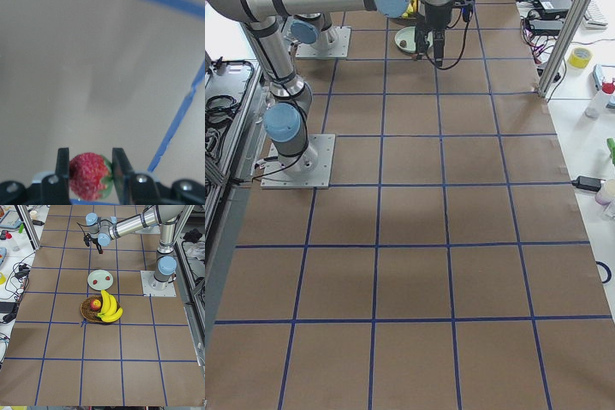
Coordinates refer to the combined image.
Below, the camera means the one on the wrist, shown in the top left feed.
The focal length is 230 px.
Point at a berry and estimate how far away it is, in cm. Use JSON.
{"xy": [88, 175], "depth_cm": 15.4}
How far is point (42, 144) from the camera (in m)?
0.243
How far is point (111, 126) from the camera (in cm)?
24.1
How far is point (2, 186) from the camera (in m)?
0.104
